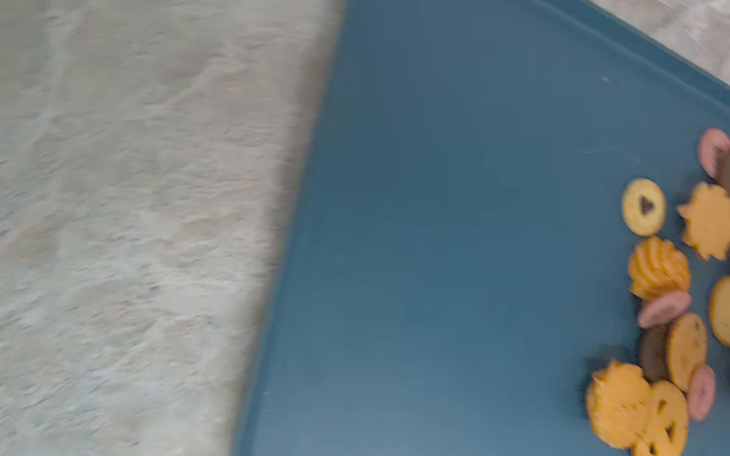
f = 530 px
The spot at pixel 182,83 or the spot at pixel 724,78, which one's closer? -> spot at pixel 182,83
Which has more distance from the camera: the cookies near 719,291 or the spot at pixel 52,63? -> cookies near 719,291
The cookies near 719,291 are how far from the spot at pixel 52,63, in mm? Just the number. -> 343
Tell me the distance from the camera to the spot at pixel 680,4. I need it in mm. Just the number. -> 299
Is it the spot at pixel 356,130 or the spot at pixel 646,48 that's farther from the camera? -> spot at pixel 646,48
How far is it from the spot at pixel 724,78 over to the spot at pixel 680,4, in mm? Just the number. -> 56
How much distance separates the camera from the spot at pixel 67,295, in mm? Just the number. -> 205
